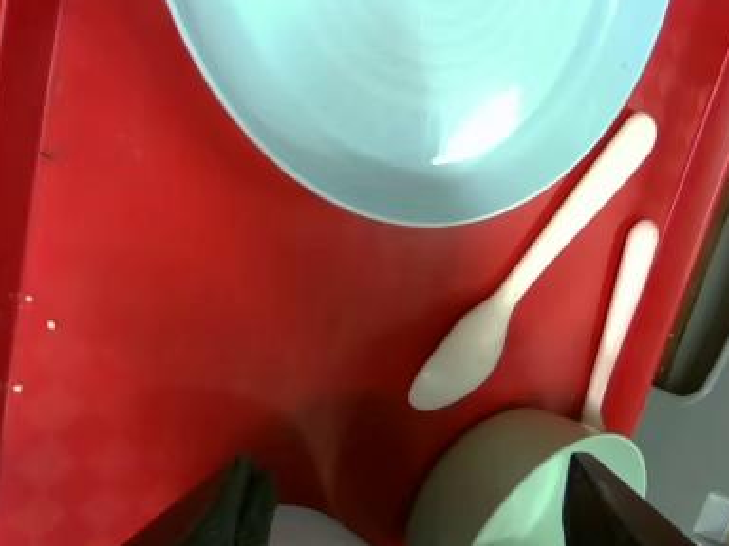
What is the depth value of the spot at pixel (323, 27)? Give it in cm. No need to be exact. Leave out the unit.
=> 18
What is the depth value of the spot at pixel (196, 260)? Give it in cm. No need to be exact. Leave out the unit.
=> 19
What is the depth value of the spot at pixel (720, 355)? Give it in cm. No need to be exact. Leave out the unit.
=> 31
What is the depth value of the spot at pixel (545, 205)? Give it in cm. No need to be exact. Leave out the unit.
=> 25
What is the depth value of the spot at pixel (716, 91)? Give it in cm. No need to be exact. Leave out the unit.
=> 28
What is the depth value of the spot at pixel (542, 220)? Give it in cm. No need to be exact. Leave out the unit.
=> 25
